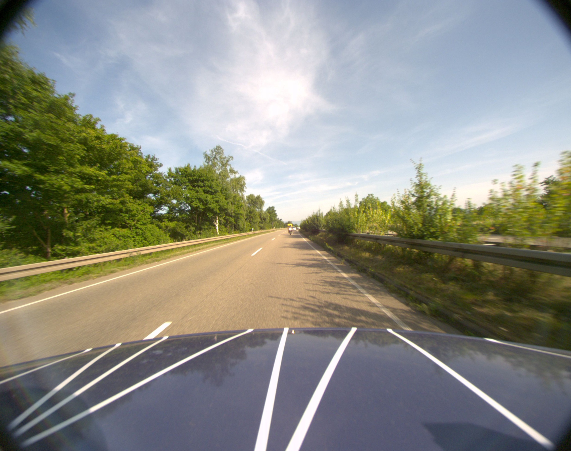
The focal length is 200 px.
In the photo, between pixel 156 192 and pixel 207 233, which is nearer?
pixel 156 192

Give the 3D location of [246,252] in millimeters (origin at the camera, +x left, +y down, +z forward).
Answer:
(2670, 1627, 13242)

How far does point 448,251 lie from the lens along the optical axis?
4380 millimetres

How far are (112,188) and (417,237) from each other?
13.8 metres

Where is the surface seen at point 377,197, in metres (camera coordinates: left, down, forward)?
(-25.80, -8.64, 56.79)

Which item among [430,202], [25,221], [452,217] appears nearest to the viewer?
[452,217]

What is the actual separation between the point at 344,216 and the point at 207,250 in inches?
406

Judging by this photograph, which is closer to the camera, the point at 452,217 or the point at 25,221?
the point at 452,217

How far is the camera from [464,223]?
421 centimetres

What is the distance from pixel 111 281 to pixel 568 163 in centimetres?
1055

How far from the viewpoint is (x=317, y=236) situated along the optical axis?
23724mm

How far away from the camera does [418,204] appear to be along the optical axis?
5.78m

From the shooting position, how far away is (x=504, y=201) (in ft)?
11.4

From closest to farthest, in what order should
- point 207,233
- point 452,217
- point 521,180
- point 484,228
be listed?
1. point 521,180
2. point 484,228
3. point 452,217
4. point 207,233

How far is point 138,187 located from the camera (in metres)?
15.4

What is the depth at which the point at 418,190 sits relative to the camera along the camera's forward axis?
5.41m

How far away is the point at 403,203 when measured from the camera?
683 centimetres

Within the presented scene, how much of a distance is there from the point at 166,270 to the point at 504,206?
33.7 feet

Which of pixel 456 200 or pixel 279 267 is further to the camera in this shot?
pixel 279 267

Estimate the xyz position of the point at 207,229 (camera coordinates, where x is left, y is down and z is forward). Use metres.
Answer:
(10.06, 0.25, 25.62)

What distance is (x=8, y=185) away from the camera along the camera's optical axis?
7545 mm

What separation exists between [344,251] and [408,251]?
15.6ft

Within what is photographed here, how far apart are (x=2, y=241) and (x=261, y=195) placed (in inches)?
2152
